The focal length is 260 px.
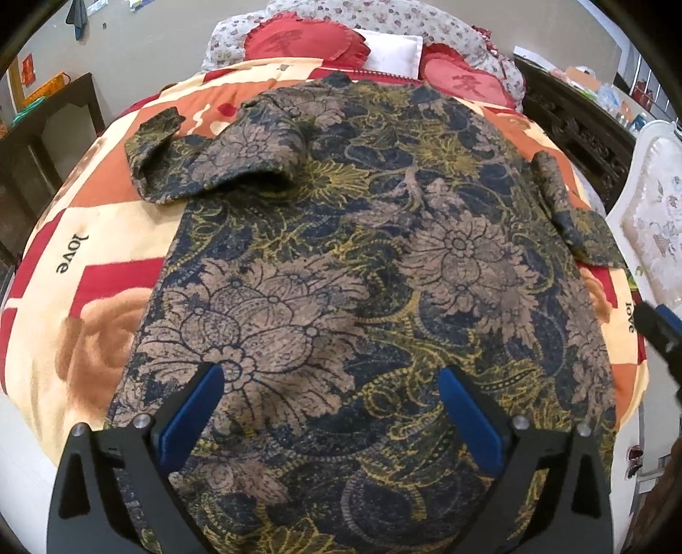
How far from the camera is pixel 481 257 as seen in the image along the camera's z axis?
174mm

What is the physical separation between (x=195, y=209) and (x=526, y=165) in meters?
0.43

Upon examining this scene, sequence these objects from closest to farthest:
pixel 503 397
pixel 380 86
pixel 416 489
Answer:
pixel 416 489
pixel 503 397
pixel 380 86

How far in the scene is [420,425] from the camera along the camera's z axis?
4.67 inches

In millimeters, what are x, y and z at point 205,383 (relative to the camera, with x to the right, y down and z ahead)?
(-48, 36, 87)

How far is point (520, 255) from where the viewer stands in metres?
0.19

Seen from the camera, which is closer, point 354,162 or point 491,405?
point 491,405

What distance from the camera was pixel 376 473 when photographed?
106 mm

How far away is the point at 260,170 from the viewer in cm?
18.1

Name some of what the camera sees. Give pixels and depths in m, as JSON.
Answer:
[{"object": "dark floral garment", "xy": [362, 238], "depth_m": 0.174}]

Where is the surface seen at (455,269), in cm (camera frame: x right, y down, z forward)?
(8.5, -1.4, 16.4)

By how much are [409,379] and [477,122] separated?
34.1 centimetres

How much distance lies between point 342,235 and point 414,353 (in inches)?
3.58

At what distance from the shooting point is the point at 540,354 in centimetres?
14.3

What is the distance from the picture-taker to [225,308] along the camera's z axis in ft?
0.48

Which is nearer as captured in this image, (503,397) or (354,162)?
(503,397)

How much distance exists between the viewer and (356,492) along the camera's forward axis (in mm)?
100

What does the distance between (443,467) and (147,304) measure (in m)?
0.20
